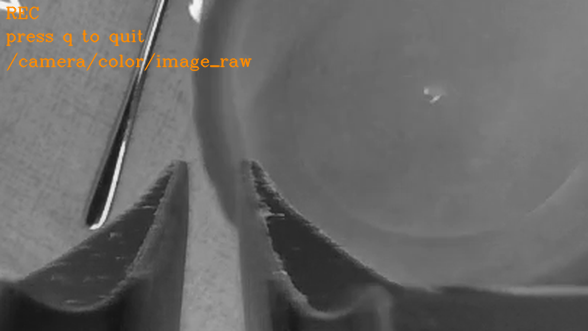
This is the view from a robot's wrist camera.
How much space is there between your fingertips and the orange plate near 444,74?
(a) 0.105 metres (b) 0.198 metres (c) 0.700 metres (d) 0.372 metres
a

